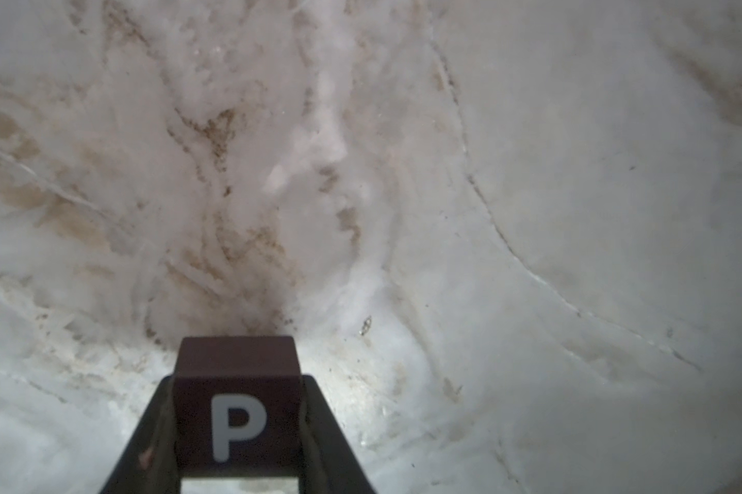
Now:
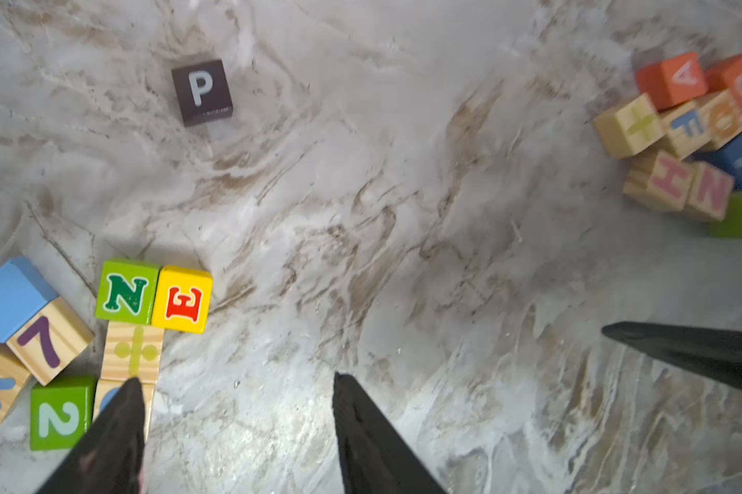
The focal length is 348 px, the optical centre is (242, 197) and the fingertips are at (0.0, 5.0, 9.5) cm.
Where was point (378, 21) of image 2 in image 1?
[653, 291]
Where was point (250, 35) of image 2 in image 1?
[376, 270]
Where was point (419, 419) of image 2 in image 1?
out of view
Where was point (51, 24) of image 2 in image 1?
out of view
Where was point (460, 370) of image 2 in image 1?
out of view
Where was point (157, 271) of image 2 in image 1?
out of view
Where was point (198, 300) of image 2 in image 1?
out of view
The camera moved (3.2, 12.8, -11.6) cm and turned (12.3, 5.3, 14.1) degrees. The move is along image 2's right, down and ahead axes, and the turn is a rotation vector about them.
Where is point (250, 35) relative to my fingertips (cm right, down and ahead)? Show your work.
In image 1: (376, 270)
Lens distortion: small
Corrected for the turn = (376, 270) rotated by (-12.3, -5.3, -14.1) degrees = (370, 315)
Parallax in y = 315 − 35 = 280 px
Pixels from centre = 315 − 197 = 118 px
Depth = (focal length × move down − pixels from centre × move ahead) ÷ parallax = (348 × 12.8 − 118 × (-11.6)) ÷ 280 = (4454.4 − (-1368.8)) ÷ 280 = 5823.2 ÷ 280 = 20.8 cm
Right of the camera ≈ 0.4 cm
Down from the camera ≈ -9.1 cm
Offset = (right, down, depth) − fingertips = (0.4, -9.1, 20.8) − (0.0, 5.0, 9.5) = (0.4, -14.1, 11.3) cm
Between the fingers? no
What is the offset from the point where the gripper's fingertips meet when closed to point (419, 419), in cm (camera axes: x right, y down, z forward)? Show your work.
In image 1: out of view, so can't triangulate
Depth by eye ≈ 21.7 cm
Right of the camera ≈ 11.0 cm
Down from the camera ≈ 13.0 cm
Offset = (right, down, depth) − fingertips = (11.0, 13.0, 21.7) − (0.0, 5.0, 9.5) = (11.0, 8.0, 12.2) cm
Between the fingers? no
